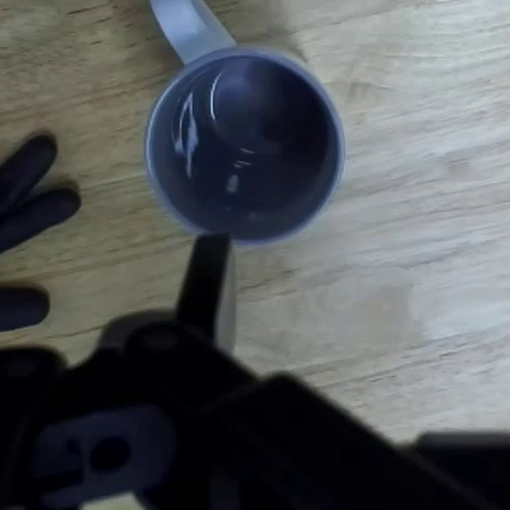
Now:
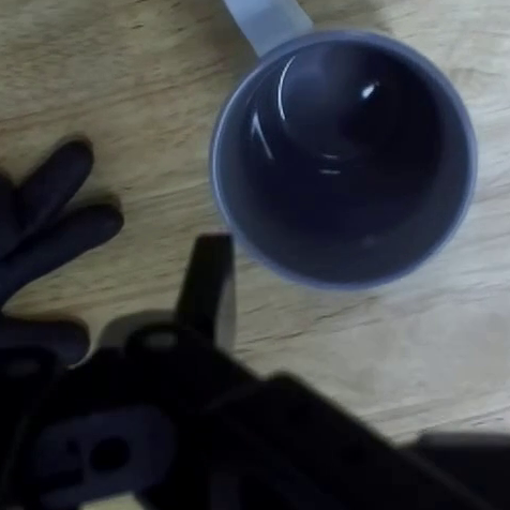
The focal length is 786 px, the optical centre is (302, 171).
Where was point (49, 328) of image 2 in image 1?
[15, 293]
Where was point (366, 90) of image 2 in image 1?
[282, 98]
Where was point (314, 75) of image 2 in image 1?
[238, 86]
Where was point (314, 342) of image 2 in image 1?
[239, 308]
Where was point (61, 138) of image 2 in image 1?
[30, 133]
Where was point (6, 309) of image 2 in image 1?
out of view
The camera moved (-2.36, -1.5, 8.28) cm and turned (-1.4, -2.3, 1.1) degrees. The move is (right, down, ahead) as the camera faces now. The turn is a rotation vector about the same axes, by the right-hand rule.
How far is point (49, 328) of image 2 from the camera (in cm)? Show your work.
In image 1: (15, 293)
Lens distortion: small
Corrected for the turn = (15, 293) rotated by (1.4, 2.3, -1.1) degrees = (53, 277)
Shift in y = 277 − 328 = -51 px
Pixels from centre = 277 − 171 = 106 px
Depth = (focal length × move down − pixels from centre × move ahead) ÷ shift = (786 × (-1.5) − 106 × 8.28) ÷ (-51) = (-1179 − 877.68) ÷ (-51) = -2056.68 ÷ (-51) = 40.3 cm
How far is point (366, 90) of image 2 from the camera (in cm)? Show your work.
In image 1: (282, 98)
Lens distortion: small
Corrected for the turn = (282, 98) rotated by (1.4, 2.3, -1.1) degrees = (312, 79)
Shift in x = 312 − 366 = -54 px
Pixels from centre = 312 − 302 = 10 px
Depth = (focal length × move right − pixels from centre × move ahead) ÷ shift = (786 × (-2.36) − 10 × 8.28) ÷ (-54) = (-1854.96 − 82.8) ÷ (-54) = -1937.76 ÷ (-54) = 35.9 cm
